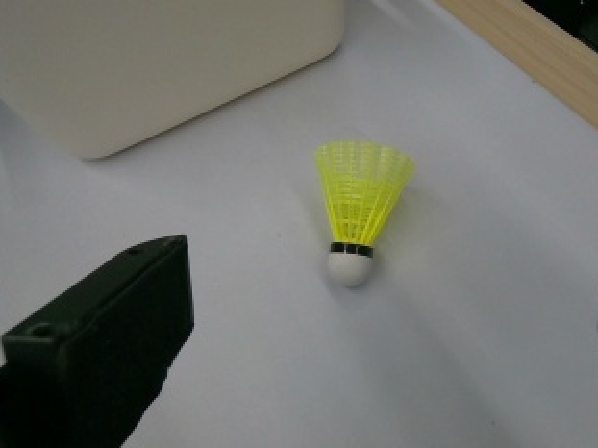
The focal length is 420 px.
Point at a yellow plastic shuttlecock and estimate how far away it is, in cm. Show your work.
Position in the image: (364, 168)
Endpoints: (364, 141), (364, 279)
Span in pixels = 279 - 141 = 138 px
Actual span ≈ 8.1 cm
Depth = focal length × actual span / span in pixels = 420 × 8.1 / 138 = 24.7 cm
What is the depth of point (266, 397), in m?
0.23
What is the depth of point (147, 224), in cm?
28.2
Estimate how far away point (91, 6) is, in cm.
21.9
